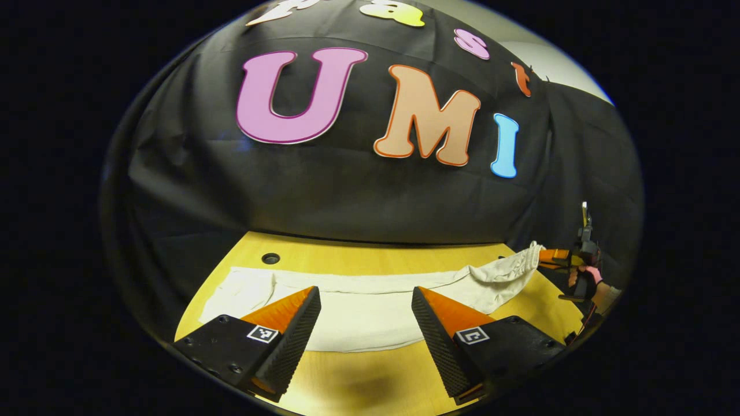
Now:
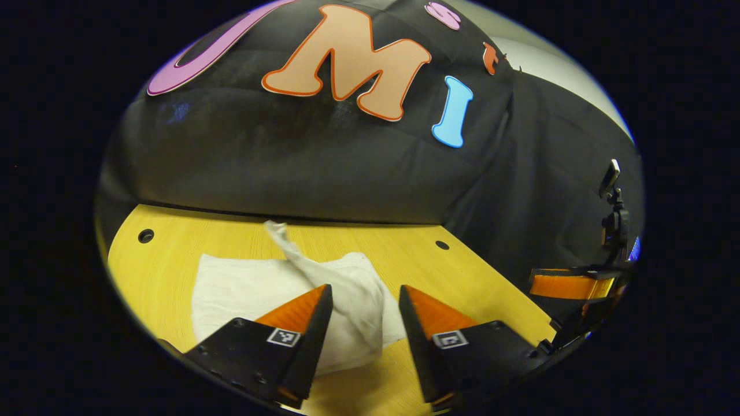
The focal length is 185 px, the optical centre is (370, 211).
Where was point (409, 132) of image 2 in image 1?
[474, 172]
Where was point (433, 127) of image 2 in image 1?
[492, 164]
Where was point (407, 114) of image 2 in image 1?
[471, 158]
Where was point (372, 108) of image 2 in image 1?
[447, 159]
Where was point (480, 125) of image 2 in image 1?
[529, 151]
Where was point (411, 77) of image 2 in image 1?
[470, 126]
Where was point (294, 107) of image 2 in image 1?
[395, 164]
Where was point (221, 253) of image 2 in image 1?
[342, 269]
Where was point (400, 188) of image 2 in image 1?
[470, 216]
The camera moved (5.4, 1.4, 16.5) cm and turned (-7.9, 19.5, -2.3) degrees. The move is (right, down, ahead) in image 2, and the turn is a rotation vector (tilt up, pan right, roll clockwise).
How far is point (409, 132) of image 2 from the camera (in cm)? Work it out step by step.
In image 1: (474, 172)
Lens distortion: too large to triangulate
Depth by eye ≈ 39.6 cm
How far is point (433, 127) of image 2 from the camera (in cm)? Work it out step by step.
In image 1: (492, 164)
Lens distortion: too large to triangulate
Depth by eye ≈ 41.3 cm
